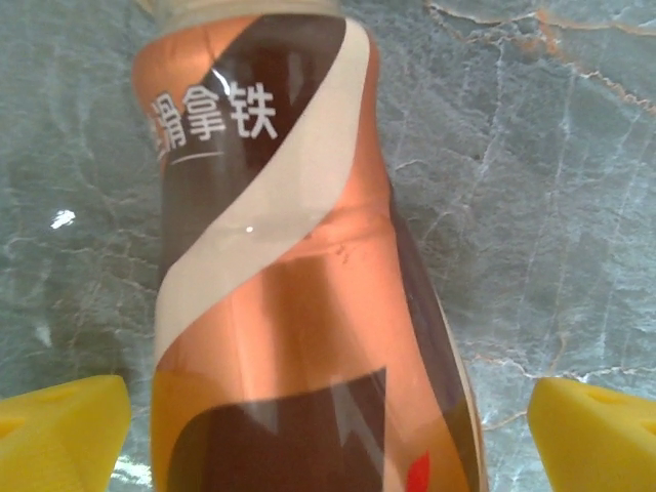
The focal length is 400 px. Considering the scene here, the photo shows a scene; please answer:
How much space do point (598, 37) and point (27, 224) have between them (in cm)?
13.1

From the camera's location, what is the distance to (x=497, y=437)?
0.122 meters

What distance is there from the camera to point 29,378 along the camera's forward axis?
93 millimetres

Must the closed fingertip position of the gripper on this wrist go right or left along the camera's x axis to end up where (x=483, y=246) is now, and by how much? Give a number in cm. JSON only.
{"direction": "right", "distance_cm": 3.9}

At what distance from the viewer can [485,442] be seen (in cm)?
12.2

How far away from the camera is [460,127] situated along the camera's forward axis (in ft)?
0.299

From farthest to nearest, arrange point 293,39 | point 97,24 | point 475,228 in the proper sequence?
point 475,228
point 97,24
point 293,39

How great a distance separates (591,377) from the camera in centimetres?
12.1

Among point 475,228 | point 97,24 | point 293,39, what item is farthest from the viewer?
point 475,228

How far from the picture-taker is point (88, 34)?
0.075 m

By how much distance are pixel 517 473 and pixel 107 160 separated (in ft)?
0.482

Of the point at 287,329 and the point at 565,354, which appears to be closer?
the point at 287,329

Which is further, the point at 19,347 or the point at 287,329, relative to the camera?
the point at 19,347

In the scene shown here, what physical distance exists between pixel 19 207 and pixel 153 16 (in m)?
0.047

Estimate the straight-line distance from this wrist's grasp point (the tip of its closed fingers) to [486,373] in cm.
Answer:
4.9

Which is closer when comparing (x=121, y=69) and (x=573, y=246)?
(x=121, y=69)

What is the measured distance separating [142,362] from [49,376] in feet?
0.070

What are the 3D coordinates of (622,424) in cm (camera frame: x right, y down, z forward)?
(5.1, 3.0, 6.8)

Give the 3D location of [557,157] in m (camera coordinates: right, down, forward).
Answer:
(0.057, -0.022, 0.097)

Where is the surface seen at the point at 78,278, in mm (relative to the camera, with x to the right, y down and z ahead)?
(-54, 7, 88)

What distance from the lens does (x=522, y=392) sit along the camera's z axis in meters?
0.118

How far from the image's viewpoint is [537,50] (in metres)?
0.089

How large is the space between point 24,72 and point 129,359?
64mm

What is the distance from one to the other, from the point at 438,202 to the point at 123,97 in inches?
2.81

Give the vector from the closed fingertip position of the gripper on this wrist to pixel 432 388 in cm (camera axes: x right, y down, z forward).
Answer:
(1.3, -1.6, -4.0)

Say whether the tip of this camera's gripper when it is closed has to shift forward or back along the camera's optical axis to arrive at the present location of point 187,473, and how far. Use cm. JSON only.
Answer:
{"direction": "back", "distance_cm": 4.2}

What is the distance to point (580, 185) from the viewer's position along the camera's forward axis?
0.100 metres
